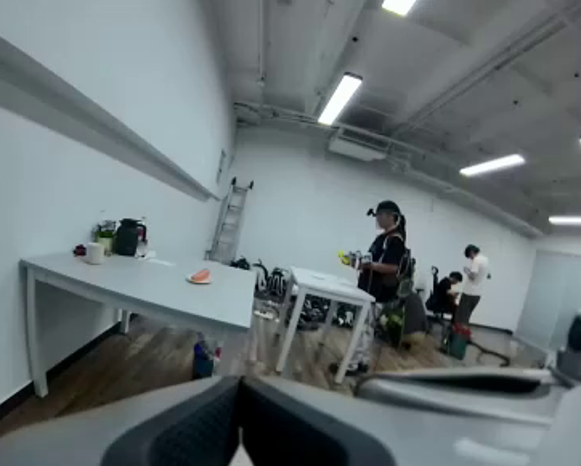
The distance between the camera and the point at (411, 200) comes out to four hundred eighty-two centimetres.
The estimated distance from the point at (29, 330) to the point at (191, 187) is two hundred forty centimetres.
The distance from the camera to the point at (342, 219) is four hundred fifty-eight centimetres.
